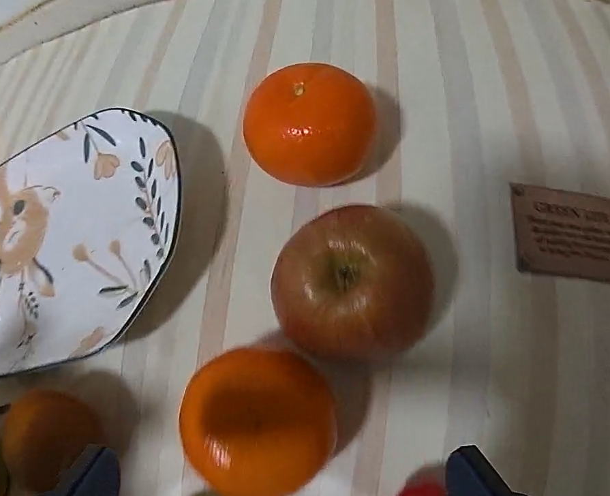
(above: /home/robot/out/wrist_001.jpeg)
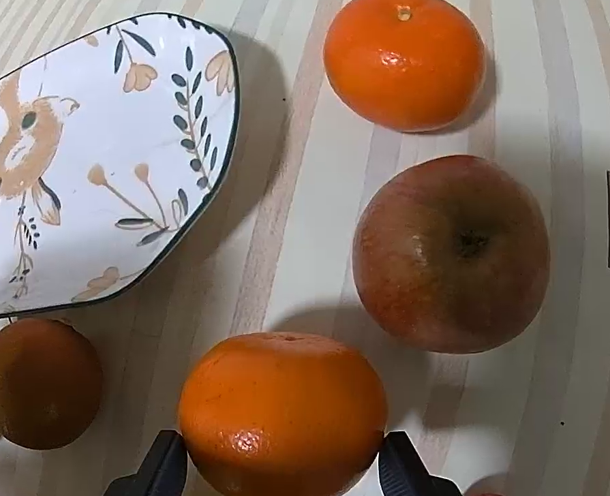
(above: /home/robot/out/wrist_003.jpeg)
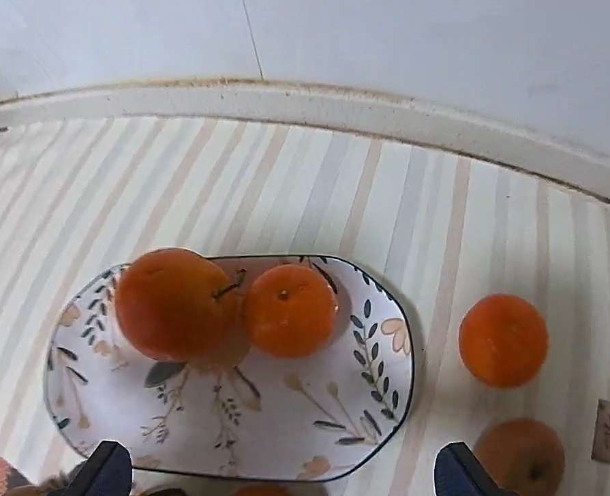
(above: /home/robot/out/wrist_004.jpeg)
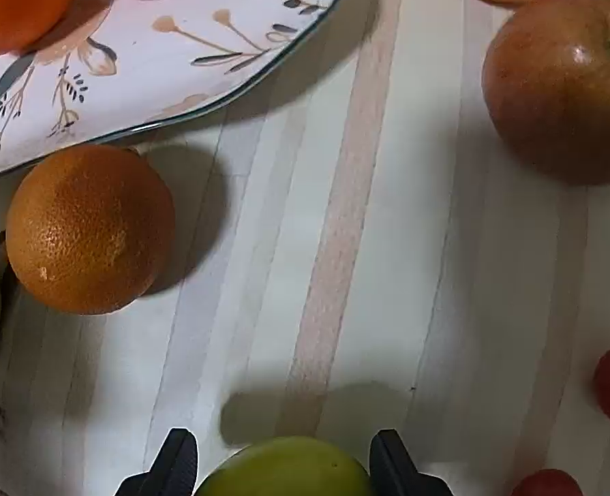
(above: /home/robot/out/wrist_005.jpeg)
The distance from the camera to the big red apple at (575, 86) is 8.8cm.
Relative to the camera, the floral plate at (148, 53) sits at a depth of 16.0cm.
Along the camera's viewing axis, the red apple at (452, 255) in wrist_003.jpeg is 10.0cm out.
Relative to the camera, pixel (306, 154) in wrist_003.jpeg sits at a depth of 18.0cm.
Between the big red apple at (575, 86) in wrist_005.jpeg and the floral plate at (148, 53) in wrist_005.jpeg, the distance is 15.7cm.
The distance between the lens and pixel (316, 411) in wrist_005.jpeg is 12.7cm.
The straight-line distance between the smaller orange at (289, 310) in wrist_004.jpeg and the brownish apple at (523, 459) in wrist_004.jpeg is 16.6cm.
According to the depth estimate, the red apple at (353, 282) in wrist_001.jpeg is 13.6cm from the camera.
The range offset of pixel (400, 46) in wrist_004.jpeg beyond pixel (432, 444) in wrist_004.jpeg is 7.0cm.
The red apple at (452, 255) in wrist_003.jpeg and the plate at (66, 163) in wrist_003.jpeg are 19.1cm apart.
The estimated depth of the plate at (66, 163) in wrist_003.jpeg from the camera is 19.5cm.
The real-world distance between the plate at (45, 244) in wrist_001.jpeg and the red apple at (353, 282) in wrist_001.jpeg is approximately 20.6cm.
